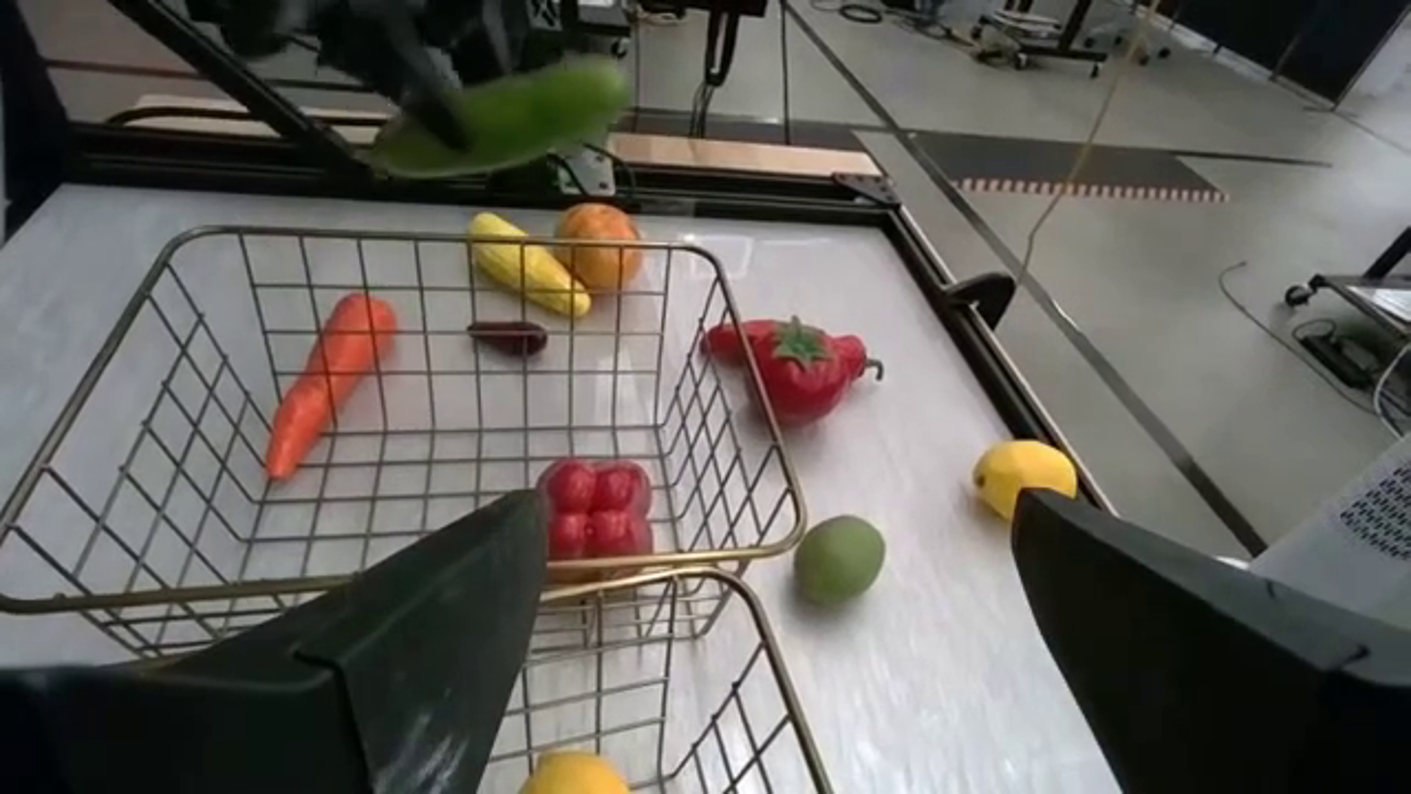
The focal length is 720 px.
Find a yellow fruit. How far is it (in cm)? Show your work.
Location: (1021, 464)
Opposite edges: (980, 491), (1067, 458)
Apparent size = √((1067 - 980)² + (491 - 458)²) = 93 px
Real size ≈ 5.8 cm
Depth = focal length × real size / apparent size = 720 × 5.8 / 93 = 44.9 cm
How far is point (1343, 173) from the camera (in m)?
3.955
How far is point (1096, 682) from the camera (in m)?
0.087
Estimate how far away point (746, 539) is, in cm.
43.0
